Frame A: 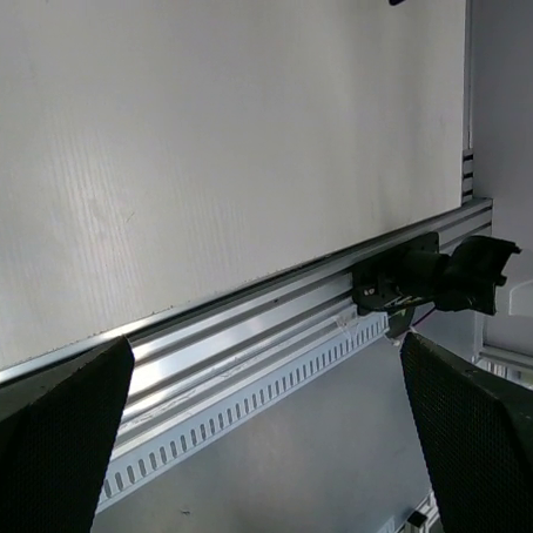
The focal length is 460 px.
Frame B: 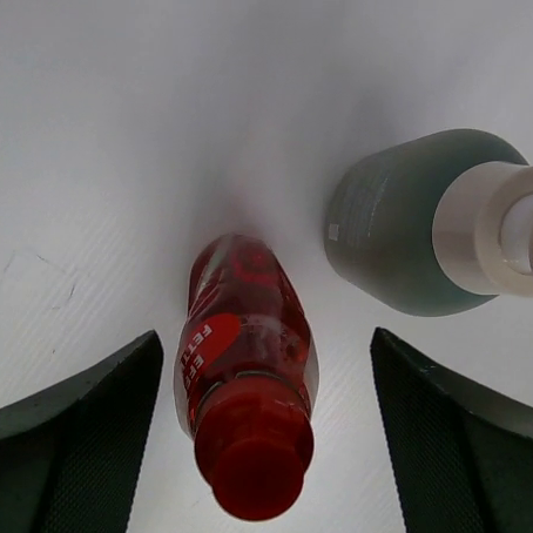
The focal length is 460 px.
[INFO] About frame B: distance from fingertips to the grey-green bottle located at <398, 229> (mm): 75
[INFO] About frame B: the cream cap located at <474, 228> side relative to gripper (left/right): right
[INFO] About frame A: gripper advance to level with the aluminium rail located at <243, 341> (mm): 173
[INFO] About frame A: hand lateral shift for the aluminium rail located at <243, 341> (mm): 25 left
